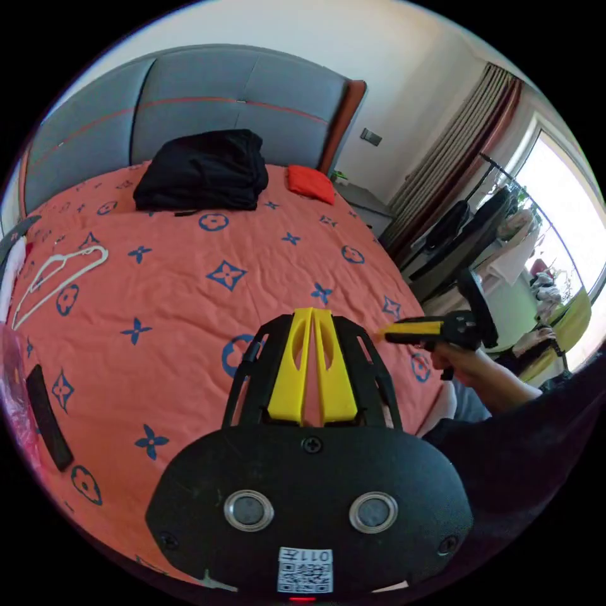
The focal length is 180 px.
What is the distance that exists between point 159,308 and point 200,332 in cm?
8.4

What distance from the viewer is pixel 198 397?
192 millimetres

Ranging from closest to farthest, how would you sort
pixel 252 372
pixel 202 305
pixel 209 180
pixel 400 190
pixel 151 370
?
pixel 252 372, pixel 151 370, pixel 202 305, pixel 209 180, pixel 400 190

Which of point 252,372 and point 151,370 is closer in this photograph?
point 252,372

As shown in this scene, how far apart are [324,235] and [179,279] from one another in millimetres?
389

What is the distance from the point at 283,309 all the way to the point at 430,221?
147.3 centimetres

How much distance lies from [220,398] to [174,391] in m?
0.065

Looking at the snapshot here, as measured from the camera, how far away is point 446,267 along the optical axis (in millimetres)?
806

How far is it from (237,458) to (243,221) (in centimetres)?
47.2

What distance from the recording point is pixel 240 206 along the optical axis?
411 mm

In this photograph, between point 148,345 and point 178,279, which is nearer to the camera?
point 148,345

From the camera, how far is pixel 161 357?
19.6cm

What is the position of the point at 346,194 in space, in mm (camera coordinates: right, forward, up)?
(241, 913, 674)

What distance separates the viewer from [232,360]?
23.7 centimetres

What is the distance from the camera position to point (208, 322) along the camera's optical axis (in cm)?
25.2

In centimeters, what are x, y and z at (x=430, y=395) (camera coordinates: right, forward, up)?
(30.1, 33.2, -20.8)

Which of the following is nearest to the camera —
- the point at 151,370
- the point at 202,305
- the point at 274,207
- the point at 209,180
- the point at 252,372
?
the point at 252,372

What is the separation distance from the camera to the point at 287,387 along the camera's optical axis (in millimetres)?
71

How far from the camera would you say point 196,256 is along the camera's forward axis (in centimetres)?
30.3

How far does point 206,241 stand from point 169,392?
0.981ft

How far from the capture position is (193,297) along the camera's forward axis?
0.262 metres

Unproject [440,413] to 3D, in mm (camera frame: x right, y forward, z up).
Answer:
(314, 294, -244)
